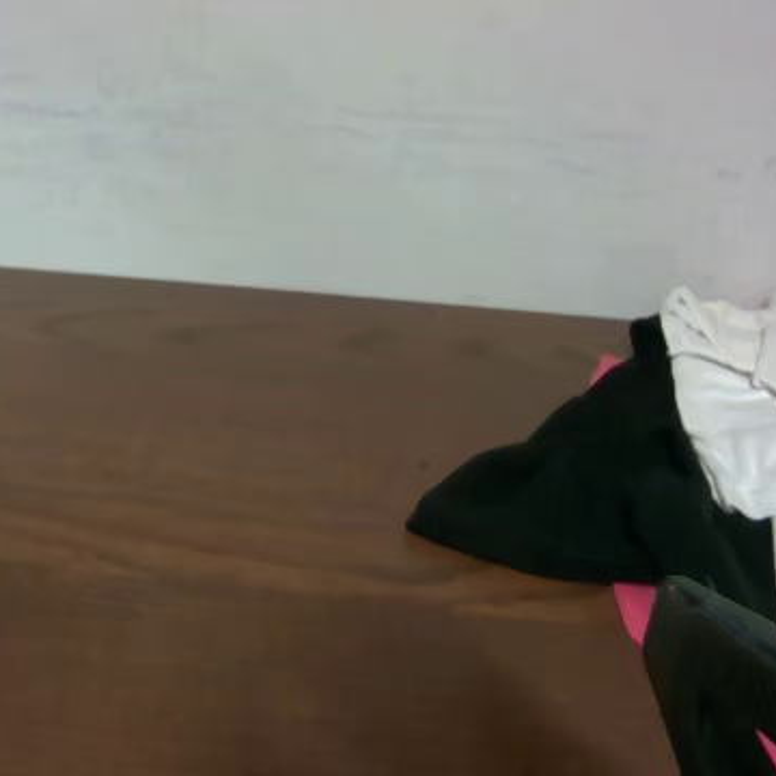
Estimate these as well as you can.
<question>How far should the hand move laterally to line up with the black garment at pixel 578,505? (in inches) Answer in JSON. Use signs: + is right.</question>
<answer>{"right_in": 5.6}</answer>
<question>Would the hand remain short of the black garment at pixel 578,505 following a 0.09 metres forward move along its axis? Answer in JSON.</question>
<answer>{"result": true}</answer>
